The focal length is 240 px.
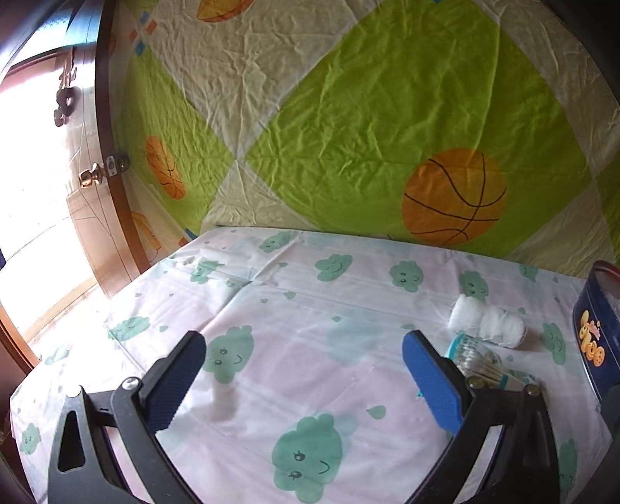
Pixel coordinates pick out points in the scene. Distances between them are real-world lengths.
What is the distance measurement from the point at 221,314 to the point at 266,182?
21.4 cm

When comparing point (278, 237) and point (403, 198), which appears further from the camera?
point (278, 237)

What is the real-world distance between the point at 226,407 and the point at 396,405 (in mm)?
128

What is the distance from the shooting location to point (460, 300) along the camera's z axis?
0.185 metres

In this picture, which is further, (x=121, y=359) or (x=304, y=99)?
(x=304, y=99)

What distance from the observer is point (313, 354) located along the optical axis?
19.6 cm

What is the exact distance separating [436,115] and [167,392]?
325mm

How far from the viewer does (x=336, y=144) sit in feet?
0.894

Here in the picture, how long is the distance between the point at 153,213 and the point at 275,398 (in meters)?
0.645

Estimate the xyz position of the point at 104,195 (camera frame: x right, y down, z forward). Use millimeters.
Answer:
(-561, -196, 474)

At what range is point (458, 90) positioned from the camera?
167 millimetres

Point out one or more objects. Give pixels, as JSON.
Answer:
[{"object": "wooden door", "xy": [104, 174]}]

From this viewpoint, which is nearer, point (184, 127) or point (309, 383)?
point (309, 383)

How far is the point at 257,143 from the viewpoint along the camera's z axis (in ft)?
1.032

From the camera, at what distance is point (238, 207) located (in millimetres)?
419

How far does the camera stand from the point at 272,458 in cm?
11.7

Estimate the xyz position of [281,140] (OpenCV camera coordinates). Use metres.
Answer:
(-0.030, -0.174, 0.297)

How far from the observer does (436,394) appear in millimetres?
72
